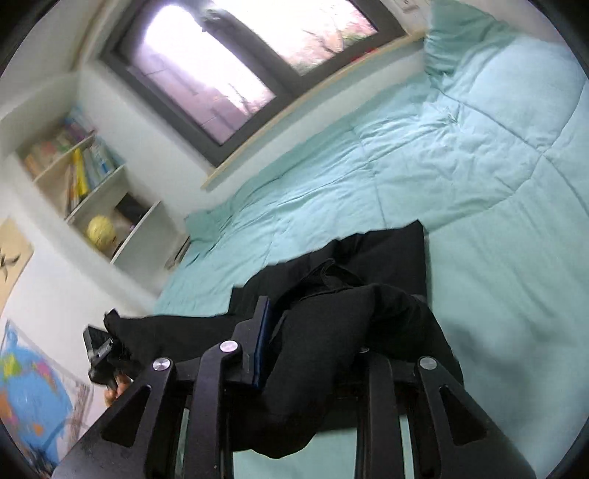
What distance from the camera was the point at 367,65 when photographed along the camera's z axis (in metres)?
0.66

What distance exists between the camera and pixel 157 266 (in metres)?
1.34

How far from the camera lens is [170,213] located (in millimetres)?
1444

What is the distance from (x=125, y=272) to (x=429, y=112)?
1.66 meters

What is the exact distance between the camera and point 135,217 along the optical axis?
1.27 m

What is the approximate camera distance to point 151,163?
1.16m

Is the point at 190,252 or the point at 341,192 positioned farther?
the point at 190,252

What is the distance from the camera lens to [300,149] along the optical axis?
941mm

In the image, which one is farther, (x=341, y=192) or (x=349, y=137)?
(x=349, y=137)

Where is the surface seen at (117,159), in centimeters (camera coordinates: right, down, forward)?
(-118.4, -58.7, 113.6)

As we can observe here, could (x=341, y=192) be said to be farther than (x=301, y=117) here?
No

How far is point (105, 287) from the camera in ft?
3.23

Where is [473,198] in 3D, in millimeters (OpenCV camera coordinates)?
(332, -85, 308)

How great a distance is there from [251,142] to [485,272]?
3.373 feet

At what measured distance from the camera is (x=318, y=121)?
34.62 inches

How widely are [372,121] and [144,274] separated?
1.50 meters

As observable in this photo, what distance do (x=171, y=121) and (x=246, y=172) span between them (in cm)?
58.9

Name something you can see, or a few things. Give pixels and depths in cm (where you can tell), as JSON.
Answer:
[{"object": "bulky black fabric jacket", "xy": [353, 295]}, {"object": "pale green quilted bed", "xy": [460, 155], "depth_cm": 37.5}]
